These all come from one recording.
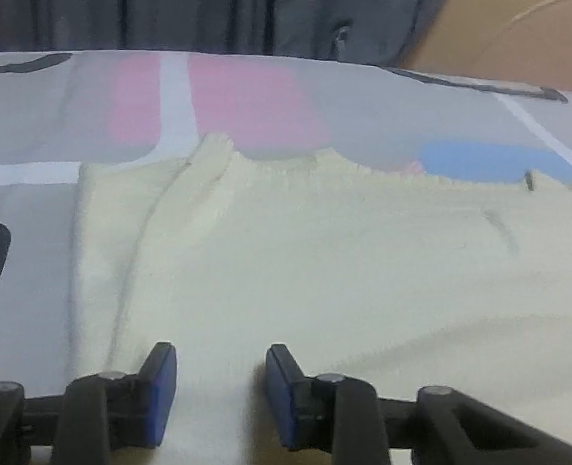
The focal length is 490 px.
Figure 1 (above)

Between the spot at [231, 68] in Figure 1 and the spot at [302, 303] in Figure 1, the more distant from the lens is the spot at [231, 68] in Figure 1.
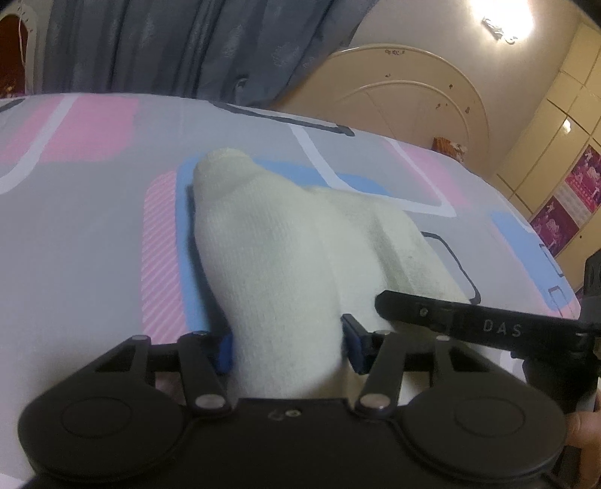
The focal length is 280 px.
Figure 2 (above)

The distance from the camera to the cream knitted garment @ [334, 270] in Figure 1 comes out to 22.0 cm.
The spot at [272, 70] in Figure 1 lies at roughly 42.6 cm from the camera.
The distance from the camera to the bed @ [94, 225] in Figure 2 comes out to 15.5 cm.
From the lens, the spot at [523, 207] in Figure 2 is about 183.0 cm away.
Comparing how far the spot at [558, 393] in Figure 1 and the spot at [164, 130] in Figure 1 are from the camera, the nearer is the spot at [558, 393] in Figure 1.
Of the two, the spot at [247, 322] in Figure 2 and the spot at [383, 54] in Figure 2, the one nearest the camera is the spot at [247, 322] in Figure 2.
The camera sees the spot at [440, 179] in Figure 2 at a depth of 47.3 cm.
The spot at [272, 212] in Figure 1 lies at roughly 24.9 cm from the camera.
